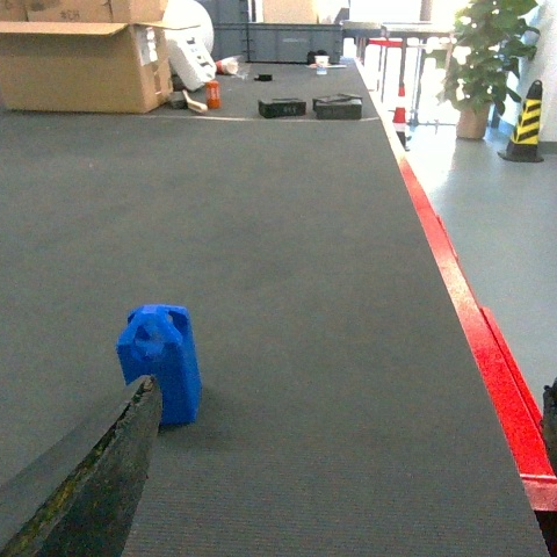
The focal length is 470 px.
Q1. If the gripper moves 70 cm in the direction it points, is it still short of the red strip at x=474, y=337, or not?
A1. No.

Q2. Does the end effector need a leftward or rightward shift to align with the red strip at x=474, y=337?
A2. Right.

